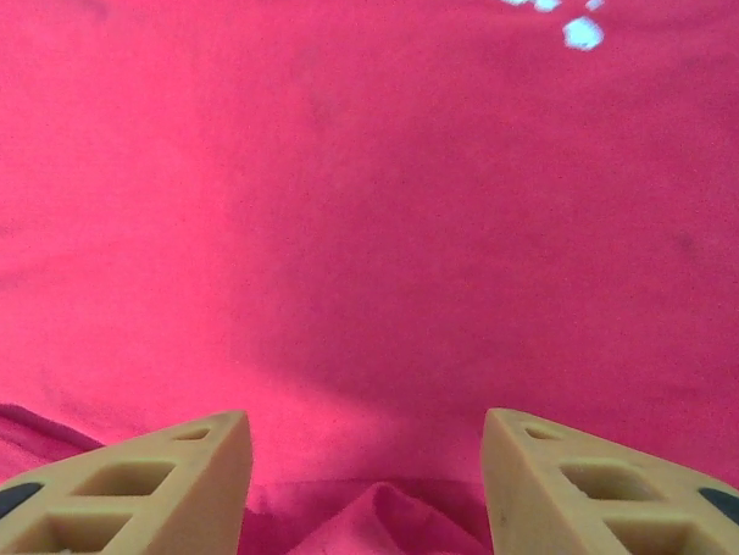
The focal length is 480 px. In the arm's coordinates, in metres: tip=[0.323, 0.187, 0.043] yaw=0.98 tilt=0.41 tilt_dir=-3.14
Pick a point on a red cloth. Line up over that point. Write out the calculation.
Red cloth: at (344, 206)
Going straight down, the gripper lands at: (389, 390)
Offset right in the picture ≈ -0.011 m
Offset up in the picture ≈ 0.043 m
Picture right, in the arm's axes = (cos(yaw), sin(yaw)) = (cos(0.98), sin(0.98)) = (0.557, 0.830)
Picture up, in the arm's axes = (-sin(yaw), cos(yaw)) = (-0.830, 0.557)
Move = offset right × picture right + offset up × picture up = -0.011 × (0.557, 0.830) + 0.043 × (-0.830, 0.557) = (-0.042, 0.015) m
New position = tip + move = (0.323, 0.187) + (-0.042, 0.015) = (0.281, 0.202) m
Length of the move = √((-0.042)² + 0.015²) = 0.045 m
Lined up already (within 0.02 m)? 0.045 ≥ 0.02, so no
